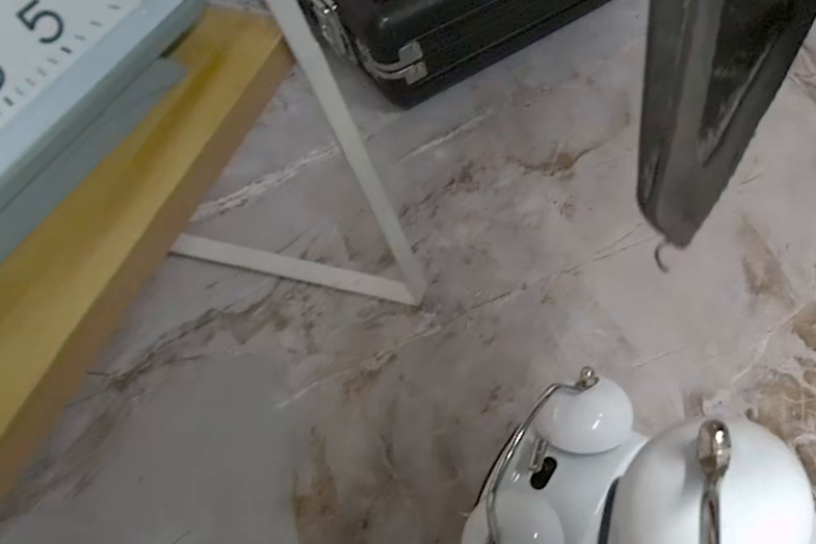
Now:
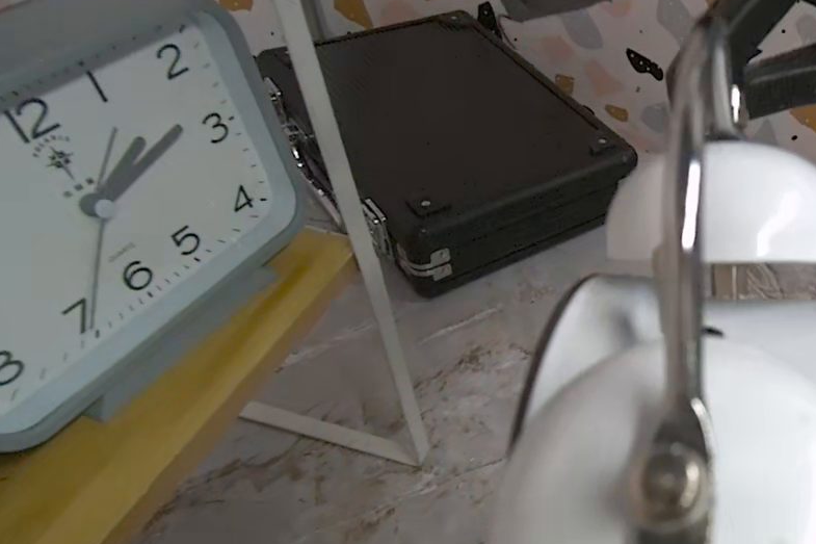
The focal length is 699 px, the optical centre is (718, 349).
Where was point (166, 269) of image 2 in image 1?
[23, 65]
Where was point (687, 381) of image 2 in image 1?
moved
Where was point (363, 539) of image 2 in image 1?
[368, 389]
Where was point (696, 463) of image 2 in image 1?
moved
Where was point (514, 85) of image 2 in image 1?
out of view
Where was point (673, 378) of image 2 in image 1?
moved
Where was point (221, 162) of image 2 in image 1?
out of view
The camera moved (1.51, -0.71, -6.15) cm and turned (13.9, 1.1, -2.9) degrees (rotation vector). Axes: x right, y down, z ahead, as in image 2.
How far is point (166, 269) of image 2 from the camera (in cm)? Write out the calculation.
In image 1: (23, 65)
Lens distortion: small, but non-square pixels can throw off triangulation
Estimated depth ~ 26.3 cm
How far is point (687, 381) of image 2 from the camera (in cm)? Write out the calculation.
In image 1: it moved, so can't triangulate
Estimated depth ~ 6.6 cm
